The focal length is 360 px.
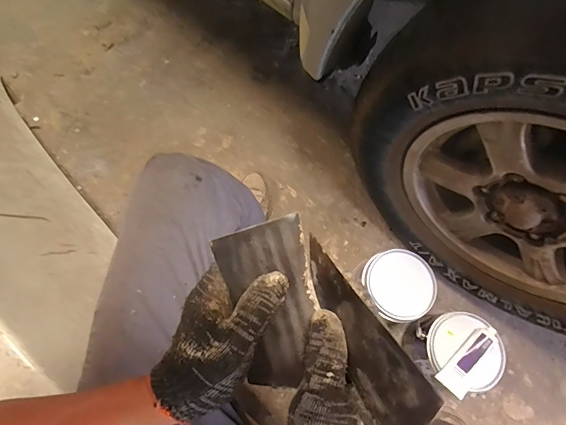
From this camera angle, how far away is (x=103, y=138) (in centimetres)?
96.1

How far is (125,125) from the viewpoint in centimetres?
97.9

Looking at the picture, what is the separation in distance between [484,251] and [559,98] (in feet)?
1.406

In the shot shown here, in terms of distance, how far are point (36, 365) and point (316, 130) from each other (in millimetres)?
794

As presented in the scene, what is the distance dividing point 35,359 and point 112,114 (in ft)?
2.335

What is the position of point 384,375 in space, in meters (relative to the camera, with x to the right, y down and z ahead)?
(0.059, 0.095, 0.208)

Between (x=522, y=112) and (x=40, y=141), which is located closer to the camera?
(x=522, y=112)

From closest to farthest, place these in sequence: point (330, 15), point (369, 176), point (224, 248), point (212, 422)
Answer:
point (224, 248) → point (212, 422) → point (330, 15) → point (369, 176)

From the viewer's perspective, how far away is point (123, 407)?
10.55 inches

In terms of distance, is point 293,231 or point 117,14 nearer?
point 293,231

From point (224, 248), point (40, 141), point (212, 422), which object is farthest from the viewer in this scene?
point (40, 141)

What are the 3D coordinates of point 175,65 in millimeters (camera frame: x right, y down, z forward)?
(-310, -424, 1028)

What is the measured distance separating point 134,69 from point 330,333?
3.415 feet

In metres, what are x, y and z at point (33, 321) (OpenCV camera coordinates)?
(-0.355, 0.154, 0.507)

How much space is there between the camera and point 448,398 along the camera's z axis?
802 millimetres

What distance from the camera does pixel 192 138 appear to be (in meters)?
0.996

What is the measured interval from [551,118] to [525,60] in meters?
0.093

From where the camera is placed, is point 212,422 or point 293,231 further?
point 212,422

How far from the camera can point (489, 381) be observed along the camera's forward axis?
0.680 meters

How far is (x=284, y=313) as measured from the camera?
0.898ft

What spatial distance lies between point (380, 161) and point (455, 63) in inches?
11.12

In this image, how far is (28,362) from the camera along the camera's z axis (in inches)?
18.21

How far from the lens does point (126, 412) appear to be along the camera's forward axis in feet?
0.880
